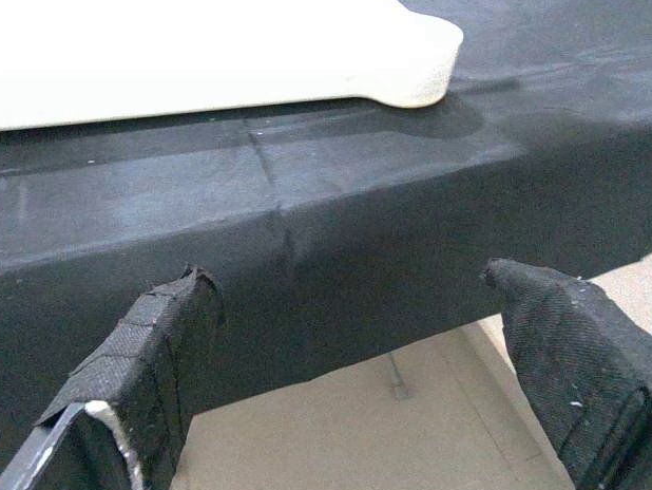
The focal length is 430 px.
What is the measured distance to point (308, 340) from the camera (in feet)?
0.769

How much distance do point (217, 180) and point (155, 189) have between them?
0.030 metres

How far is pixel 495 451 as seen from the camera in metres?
0.777

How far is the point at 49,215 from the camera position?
19.3cm

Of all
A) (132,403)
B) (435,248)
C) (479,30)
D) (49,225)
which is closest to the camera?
(132,403)

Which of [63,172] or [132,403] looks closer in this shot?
[132,403]

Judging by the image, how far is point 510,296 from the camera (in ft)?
0.314

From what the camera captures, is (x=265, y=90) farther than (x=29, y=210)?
Yes

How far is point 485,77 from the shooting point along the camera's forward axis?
1.001 feet

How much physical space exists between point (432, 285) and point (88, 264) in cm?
17.6

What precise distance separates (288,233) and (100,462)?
5.91 inches

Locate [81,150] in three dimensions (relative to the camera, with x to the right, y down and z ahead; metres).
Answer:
(-0.129, -0.050, 0.227)

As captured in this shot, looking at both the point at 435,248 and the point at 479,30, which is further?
the point at 479,30

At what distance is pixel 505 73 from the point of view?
12.25 inches

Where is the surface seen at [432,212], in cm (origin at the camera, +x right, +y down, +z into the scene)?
(5.7, -1.7, 22.9)

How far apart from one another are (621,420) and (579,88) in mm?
302

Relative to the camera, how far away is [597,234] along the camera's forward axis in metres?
0.284

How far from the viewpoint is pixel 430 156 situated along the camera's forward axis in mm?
236

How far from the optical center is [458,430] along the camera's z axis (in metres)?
0.798

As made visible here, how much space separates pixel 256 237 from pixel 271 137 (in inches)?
2.79

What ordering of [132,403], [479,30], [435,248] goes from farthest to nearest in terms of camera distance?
[479,30]
[435,248]
[132,403]

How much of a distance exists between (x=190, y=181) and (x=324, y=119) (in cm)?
9.1

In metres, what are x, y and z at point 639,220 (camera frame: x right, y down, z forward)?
(0.216, -0.017, 0.293)
